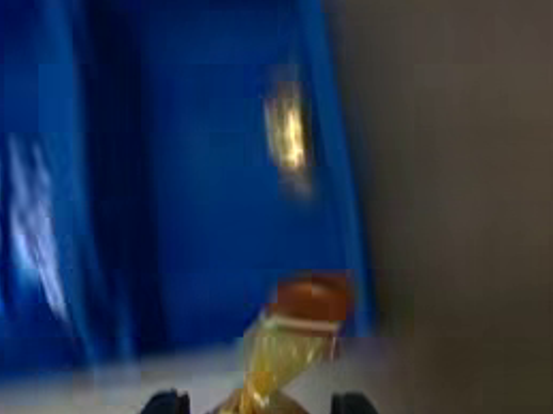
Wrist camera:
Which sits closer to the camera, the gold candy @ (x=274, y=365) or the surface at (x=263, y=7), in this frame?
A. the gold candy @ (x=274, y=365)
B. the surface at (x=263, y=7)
A.
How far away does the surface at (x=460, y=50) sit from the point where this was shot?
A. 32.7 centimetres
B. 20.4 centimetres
A.
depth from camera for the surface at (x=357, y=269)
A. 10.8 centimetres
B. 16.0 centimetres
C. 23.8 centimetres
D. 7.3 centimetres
C.
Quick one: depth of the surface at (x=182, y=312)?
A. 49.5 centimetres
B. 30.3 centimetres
B.
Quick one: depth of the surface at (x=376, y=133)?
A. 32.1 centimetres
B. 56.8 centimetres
A.
